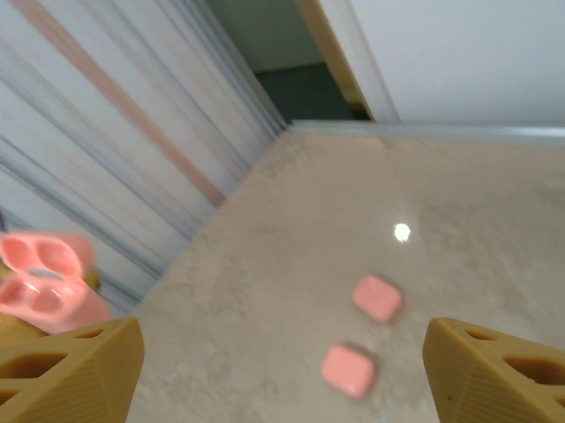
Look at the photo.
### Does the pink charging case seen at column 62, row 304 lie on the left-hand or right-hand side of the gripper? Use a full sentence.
From the hand's current position, the pink charging case seen at column 62, row 304 is to the left.

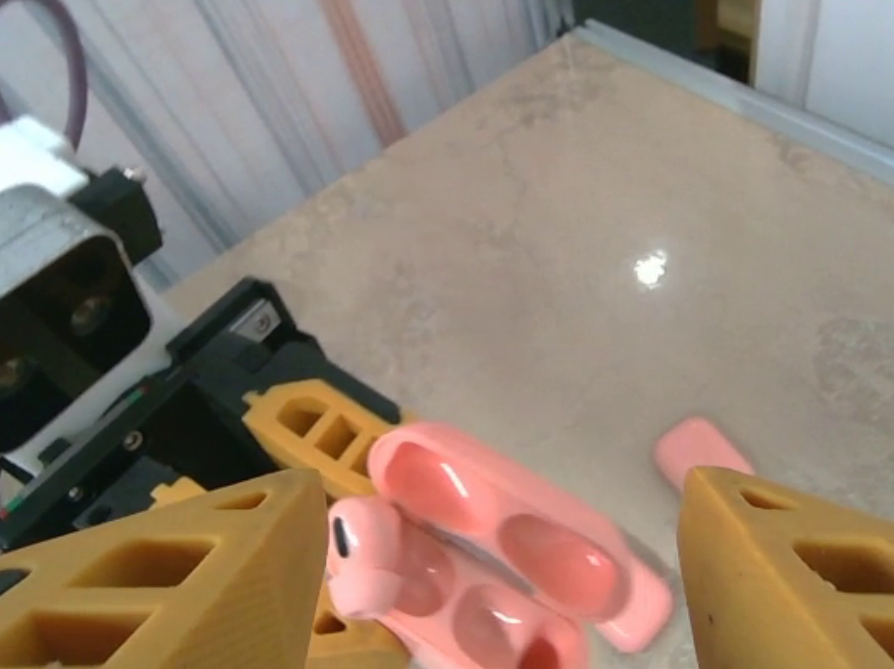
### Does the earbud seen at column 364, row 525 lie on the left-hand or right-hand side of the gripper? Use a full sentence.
From the hand's current position, the earbud seen at column 364, row 525 is to the left.

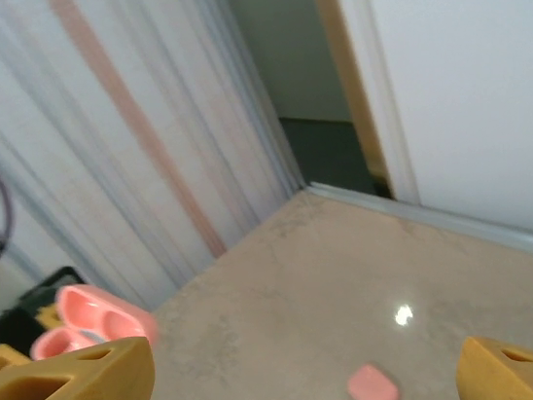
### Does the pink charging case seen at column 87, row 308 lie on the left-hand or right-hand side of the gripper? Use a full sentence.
From the hand's current position, the pink charging case seen at column 87, row 308 is to the left.

